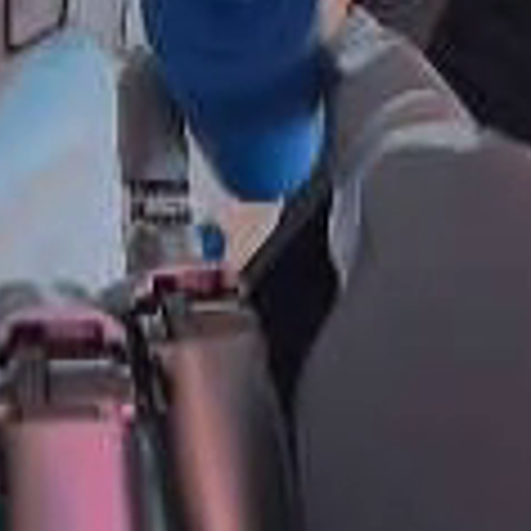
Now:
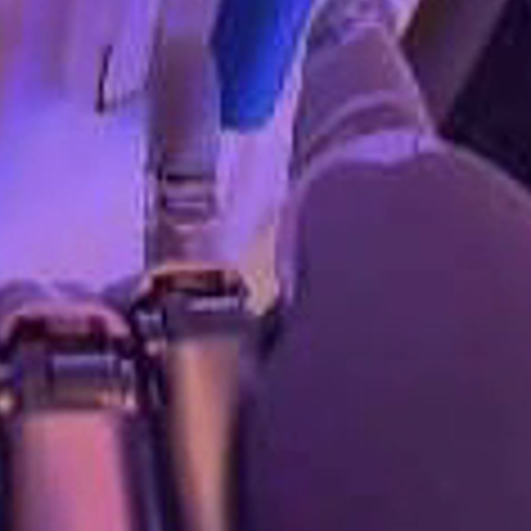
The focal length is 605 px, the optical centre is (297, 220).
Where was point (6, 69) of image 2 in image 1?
out of view
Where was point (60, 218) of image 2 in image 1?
out of view
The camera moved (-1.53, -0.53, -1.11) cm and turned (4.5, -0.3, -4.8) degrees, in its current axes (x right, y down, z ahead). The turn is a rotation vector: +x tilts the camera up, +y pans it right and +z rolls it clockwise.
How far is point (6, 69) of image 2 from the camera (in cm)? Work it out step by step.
Match in image 1: out of view, so can't triangulate
Depth by eye ≈ 12.5 cm
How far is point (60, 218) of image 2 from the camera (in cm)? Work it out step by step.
Match in image 1: out of view, so can't triangulate
Depth by eye ≈ 17.2 cm
